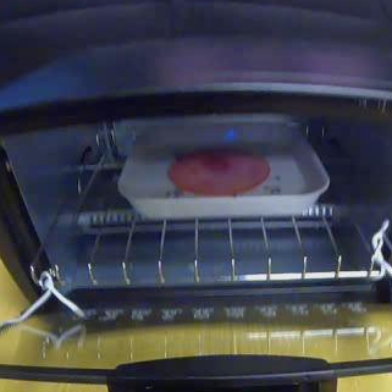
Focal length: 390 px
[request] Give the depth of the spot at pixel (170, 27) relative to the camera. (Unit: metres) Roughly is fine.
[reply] Looks like 0.52m.
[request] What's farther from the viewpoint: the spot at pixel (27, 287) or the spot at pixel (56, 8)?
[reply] The more distant is the spot at pixel (56, 8).
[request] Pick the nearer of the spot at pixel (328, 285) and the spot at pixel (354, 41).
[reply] The spot at pixel (328, 285) is nearer the lens.
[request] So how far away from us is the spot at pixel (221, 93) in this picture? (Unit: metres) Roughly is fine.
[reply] 0.17m or so.
